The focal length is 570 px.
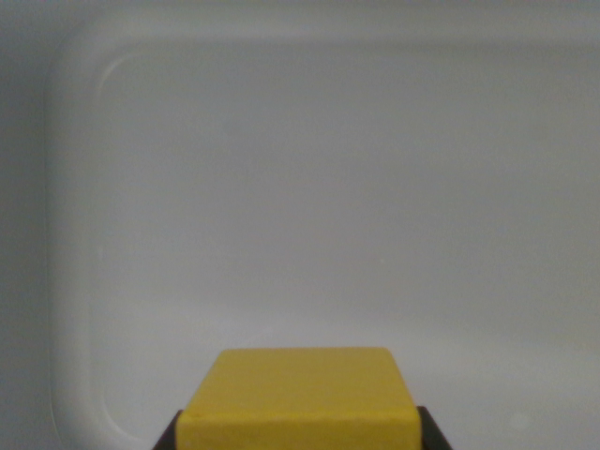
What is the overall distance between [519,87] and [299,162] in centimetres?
18.1

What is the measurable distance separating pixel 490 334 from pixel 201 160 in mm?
277

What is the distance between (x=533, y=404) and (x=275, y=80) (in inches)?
13.35

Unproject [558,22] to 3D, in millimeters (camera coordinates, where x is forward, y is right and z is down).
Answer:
(441, 194, -160)

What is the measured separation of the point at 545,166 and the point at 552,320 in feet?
0.408

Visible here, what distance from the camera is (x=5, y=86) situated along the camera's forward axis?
0.471 meters

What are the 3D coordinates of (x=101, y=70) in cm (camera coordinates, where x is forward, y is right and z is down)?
(46.6, -16.3, -13.0)

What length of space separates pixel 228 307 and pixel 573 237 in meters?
0.285

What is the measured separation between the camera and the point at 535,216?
46.0cm

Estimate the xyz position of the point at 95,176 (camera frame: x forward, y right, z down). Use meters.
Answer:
(0.477, -0.173, -0.045)

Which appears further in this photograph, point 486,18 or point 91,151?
point 91,151

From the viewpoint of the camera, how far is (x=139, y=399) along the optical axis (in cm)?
49.7

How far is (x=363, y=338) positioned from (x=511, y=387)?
127 mm

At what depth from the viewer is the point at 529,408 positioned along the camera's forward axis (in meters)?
0.477

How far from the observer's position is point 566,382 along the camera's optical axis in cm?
47.3

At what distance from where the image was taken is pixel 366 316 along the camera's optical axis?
0.477 meters

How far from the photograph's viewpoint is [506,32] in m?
0.444

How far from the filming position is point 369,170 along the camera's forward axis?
0.463 metres

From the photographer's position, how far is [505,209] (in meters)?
0.460
